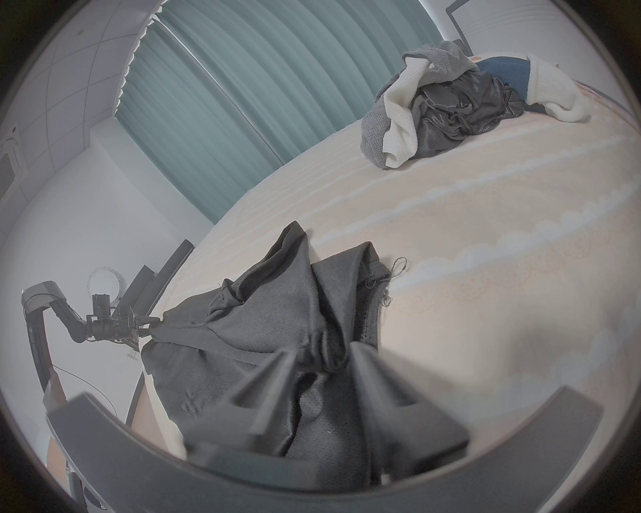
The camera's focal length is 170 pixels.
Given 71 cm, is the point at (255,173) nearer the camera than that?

no

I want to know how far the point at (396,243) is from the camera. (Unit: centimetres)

12.9 cm.

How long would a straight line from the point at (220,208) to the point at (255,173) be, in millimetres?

Estimated: 867 mm.

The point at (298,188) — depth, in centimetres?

41.4 cm or so.

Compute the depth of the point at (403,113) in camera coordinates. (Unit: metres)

About 0.163 m.

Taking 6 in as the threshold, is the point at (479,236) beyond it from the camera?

no

